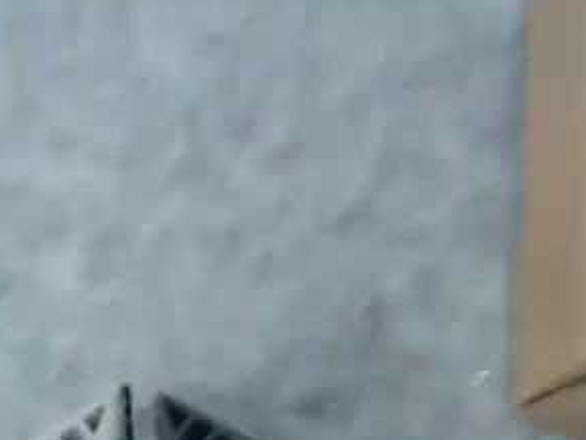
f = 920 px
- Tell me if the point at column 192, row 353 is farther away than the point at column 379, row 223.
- No.
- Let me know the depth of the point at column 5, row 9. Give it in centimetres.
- Around 25.4 centimeters.
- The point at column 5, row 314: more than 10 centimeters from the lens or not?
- Yes.
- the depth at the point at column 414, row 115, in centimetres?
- Around 27.8 centimeters.
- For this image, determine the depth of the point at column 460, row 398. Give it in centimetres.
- Around 23.0 centimeters.
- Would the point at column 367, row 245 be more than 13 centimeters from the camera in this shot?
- Yes.
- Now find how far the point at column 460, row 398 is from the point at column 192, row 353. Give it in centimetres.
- Around 6.9 centimeters.
